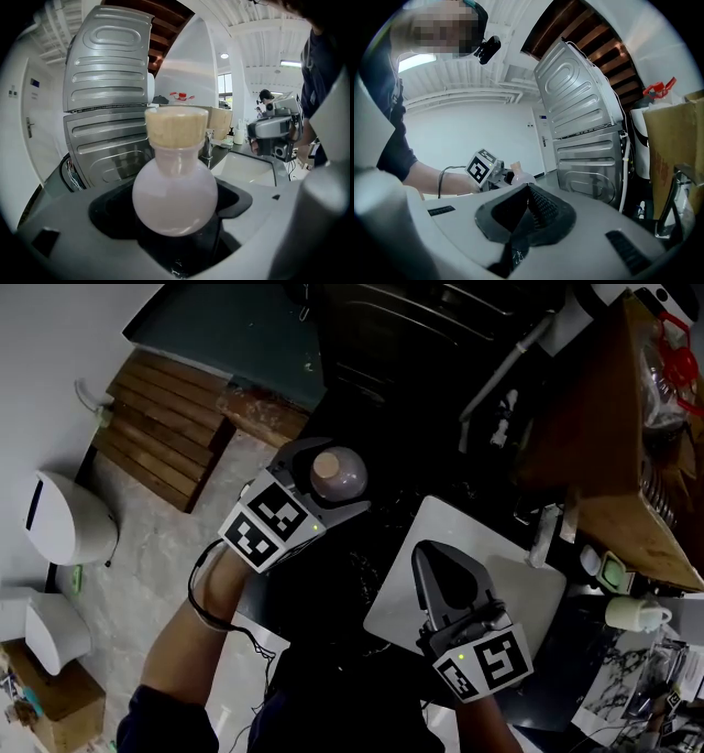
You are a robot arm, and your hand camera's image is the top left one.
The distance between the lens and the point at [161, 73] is 1530 mm.
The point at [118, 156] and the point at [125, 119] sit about 214 mm from each other.
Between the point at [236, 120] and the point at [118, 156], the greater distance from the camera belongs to the point at [236, 120].
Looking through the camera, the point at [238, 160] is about 421 mm away.
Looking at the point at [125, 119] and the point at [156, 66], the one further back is the point at [156, 66].
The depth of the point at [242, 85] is 1152 mm.
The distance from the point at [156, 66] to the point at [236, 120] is 1982 mm.
